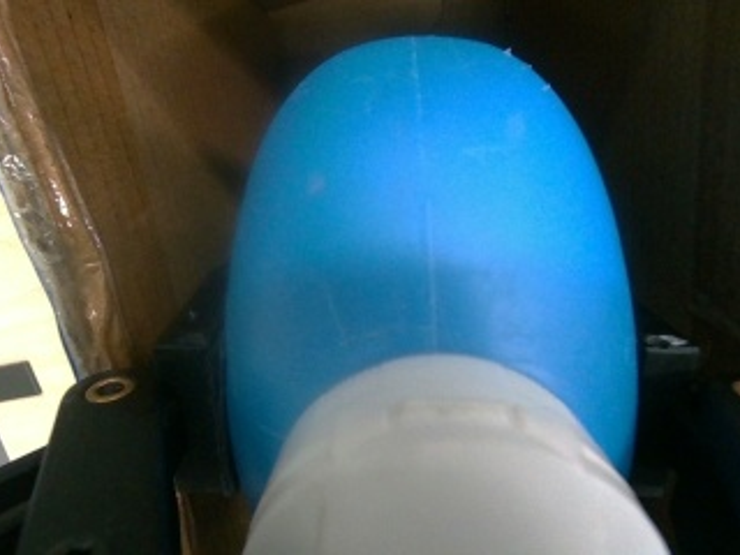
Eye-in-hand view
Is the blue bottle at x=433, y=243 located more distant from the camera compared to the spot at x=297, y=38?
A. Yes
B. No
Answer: B. No
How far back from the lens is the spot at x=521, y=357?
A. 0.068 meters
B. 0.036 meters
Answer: A. 0.068 meters
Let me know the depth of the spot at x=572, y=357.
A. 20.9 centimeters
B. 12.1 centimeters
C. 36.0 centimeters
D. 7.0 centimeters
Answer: D. 7.0 centimeters
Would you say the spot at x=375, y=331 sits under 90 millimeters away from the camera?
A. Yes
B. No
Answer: A. Yes
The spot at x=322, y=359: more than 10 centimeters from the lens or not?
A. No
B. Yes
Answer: A. No
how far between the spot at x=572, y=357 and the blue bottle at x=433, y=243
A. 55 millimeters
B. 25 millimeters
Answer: B. 25 millimeters
